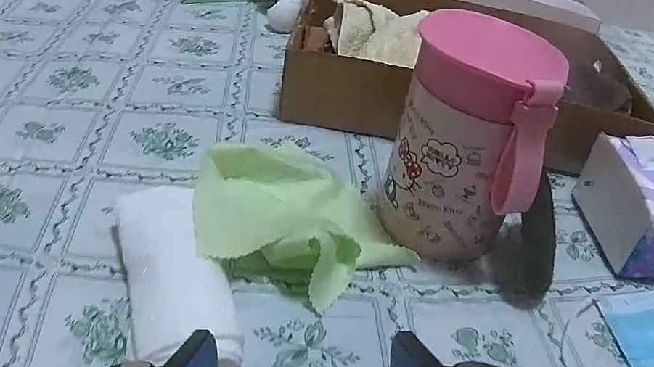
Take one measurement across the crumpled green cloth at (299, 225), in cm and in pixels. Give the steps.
Actual size ≈ 13.2 cm
Edges: (195, 182), (396, 266)
Apparent size = sqrt((396 - 195)^2 + (266 - 182)^2) = 218 px
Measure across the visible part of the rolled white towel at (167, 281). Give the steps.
Actual size ≈ 5.3 cm
Edges: (126, 286), (225, 276)
Apparent size = sqrt((225 - 126)^2 + (286 - 276)^2) = 100 px
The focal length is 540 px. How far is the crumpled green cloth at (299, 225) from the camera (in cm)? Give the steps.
Distance = focal length * actual size / apparent size = 540 * 13.2 / 218 = 32.7 cm
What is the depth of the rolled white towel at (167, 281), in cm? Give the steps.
Distance = focal length * actual size / apparent size = 540 * 5.3 / 100 = 28.6 cm
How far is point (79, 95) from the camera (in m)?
0.429
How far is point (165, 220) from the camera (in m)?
0.292
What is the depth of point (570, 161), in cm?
41.7
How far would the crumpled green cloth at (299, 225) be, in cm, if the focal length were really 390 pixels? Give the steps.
Distance = focal length * actual size / apparent size = 390 * 13.2 / 218 = 23.6 cm
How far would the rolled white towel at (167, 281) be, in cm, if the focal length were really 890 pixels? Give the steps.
Distance = focal length * actual size / apparent size = 890 * 5.3 / 100 = 47.2 cm
